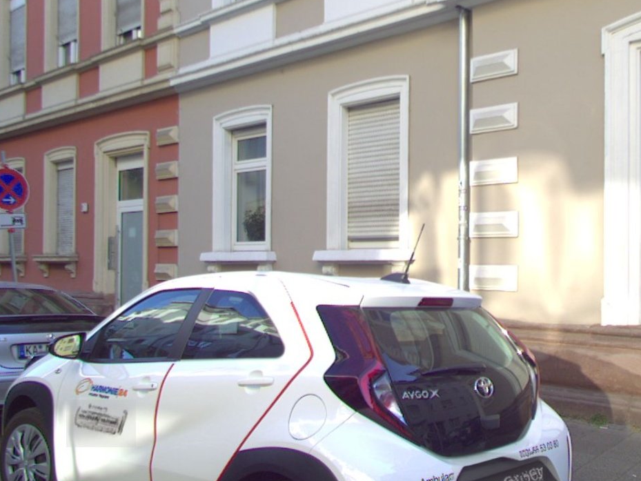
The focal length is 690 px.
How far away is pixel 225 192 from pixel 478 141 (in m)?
4.55

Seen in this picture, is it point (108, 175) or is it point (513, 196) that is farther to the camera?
point (108, 175)

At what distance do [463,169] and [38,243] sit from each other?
10.3m

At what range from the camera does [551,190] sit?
21.1 feet

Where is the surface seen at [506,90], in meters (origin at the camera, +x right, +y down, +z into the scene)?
(1.88, -1.47, 6.81)

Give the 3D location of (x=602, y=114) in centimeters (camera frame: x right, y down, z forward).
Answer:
(259, -112, 609)

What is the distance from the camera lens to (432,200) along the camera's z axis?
7.65 meters

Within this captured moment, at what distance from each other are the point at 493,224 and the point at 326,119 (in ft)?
9.86

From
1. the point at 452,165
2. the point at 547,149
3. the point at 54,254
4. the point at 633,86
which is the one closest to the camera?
the point at 633,86

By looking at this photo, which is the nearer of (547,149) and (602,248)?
(602,248)

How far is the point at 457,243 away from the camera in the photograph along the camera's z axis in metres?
7.44

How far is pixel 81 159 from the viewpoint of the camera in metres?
13.4

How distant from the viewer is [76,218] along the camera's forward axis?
13.5 m

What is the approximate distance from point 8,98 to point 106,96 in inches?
179

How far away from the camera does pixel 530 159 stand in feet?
21.7

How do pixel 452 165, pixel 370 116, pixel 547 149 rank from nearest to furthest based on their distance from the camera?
pixel 547 149 < pixel 452 165 < pixel 370 116

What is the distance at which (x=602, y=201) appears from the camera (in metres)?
6.07

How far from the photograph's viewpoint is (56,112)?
13589 mm

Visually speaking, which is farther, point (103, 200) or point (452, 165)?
point (103, 200)

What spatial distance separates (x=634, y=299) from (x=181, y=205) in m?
7.27

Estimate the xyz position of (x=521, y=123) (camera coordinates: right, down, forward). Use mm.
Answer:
(2003, -1130, 6648)

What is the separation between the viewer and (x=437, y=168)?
7.65 metres

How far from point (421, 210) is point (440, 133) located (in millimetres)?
872
